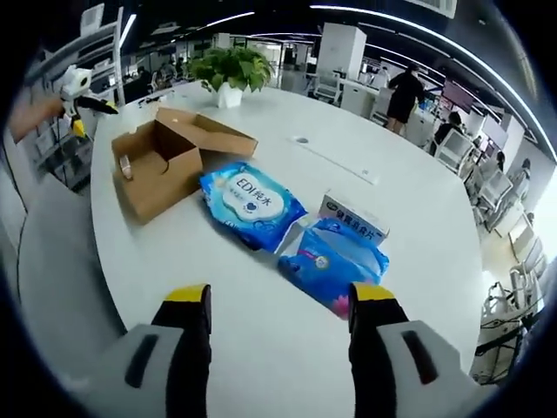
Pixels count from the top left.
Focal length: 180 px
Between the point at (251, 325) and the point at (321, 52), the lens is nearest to the point at (251, 325).
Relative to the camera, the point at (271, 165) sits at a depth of 428 mm.
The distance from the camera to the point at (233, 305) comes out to 209 mm.
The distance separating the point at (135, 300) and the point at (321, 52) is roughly 6101 mm.
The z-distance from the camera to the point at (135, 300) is 179 mm.
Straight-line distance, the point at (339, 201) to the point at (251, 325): 217 mm.
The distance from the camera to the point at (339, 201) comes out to 271 mm.
